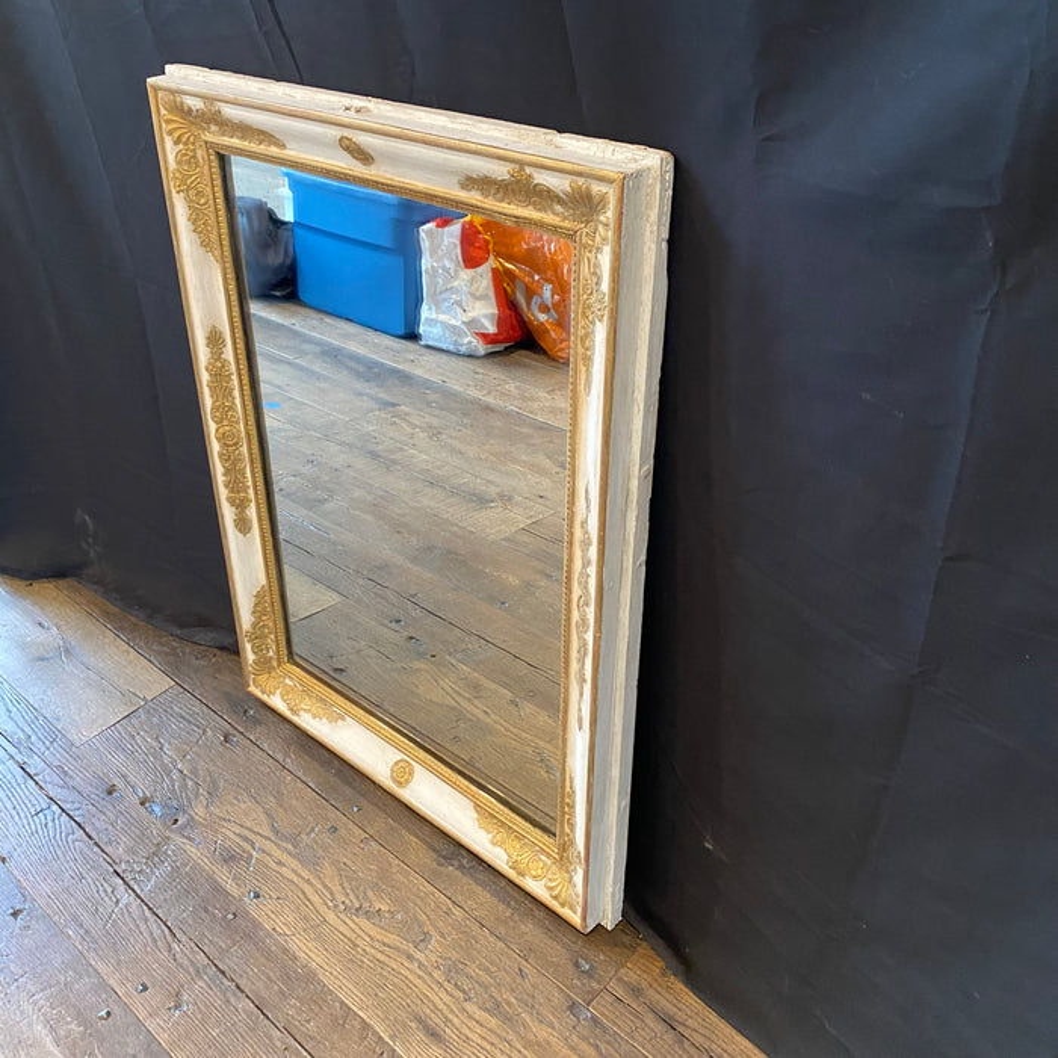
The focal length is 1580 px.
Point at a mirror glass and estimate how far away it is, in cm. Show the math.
Position in the image: (417, 461)
Endpoints: (354, 185), (517, 810)
Size in the image = √((517 - 354)² + (810 - 185)²) = 646 px
Physical size ≈ 68.0 cm
Depth = focal length × physical size / size in the image = 1580 × 68.0 / 646 = 166.3 cm
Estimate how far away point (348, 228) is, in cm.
155.2
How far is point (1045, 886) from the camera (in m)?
1.237
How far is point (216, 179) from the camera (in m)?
1.568
